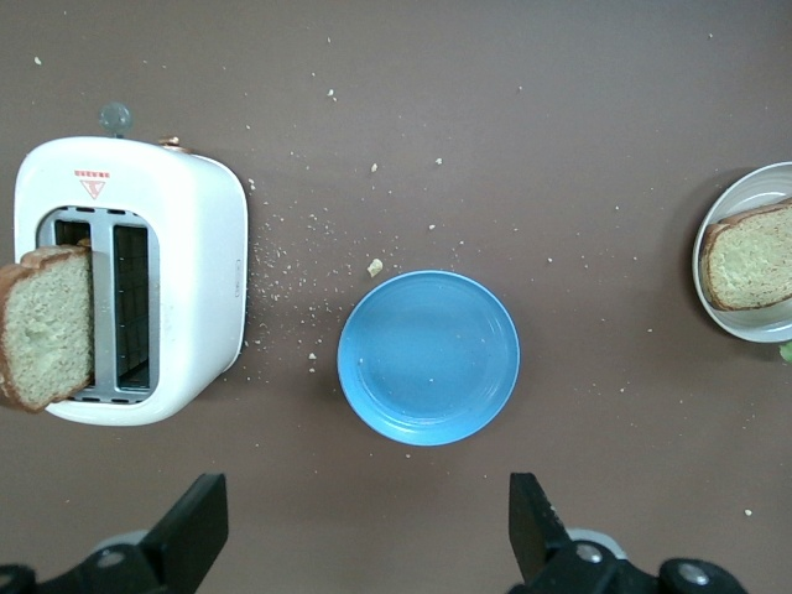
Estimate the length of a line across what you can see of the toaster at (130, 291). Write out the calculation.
Physical size ~ 21.6 cm
Edges: (130, 140), (130, 425)
Size in pixels = 425 - 140 = 285 px
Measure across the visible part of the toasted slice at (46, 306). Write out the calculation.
Physical size ~ 10.9 cm
Edges: (46, 248), (46, 405)
Size in pixels = 405 - 248 = 157 px
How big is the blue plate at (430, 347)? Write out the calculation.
Physical size ~ 19.8 cm
Edges: (338, 358), (519, 358)
Size in pixels = 519 - 338 = 181 px
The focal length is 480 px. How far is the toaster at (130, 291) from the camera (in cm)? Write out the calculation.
Distance = focal length * physical size / size in pixels = 480 * 21.6 / 285 = 36.4 cm
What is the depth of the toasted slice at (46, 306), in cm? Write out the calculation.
Distance = focal length * physical size / size in pixels = 480 * 10.9 / 157 = 33.3 cm
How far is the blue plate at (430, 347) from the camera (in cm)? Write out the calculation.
Distance = focal length * physical size / size in pixels = 480 * 19.8 / 181 = 52.5 cm
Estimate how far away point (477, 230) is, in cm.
52.2
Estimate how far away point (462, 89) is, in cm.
49.4
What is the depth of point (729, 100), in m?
0.51
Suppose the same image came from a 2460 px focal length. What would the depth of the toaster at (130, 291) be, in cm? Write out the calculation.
Distance = focal length * physical size / size in pixels = 2460 * 21.6 / 285 = 186.4 cm
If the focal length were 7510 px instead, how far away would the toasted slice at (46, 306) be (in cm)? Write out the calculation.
Distance = focal length * physical size / size in pixels = 7510 * 10.9 / 157 = 521.4 cm
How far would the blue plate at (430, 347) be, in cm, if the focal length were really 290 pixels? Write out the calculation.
Distance = focal length * physical size / size in pixels = 290 * 19.8 / 181 = 31.7 cm
